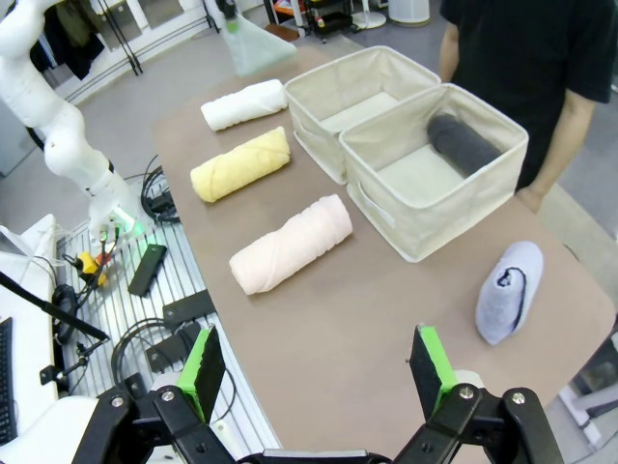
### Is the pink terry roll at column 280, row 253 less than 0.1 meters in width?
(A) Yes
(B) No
(A)

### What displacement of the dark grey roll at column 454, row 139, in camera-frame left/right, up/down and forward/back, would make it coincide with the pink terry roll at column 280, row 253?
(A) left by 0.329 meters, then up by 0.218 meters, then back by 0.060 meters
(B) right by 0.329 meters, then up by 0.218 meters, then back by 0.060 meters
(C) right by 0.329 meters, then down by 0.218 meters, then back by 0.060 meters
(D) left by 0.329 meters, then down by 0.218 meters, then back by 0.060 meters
(D)

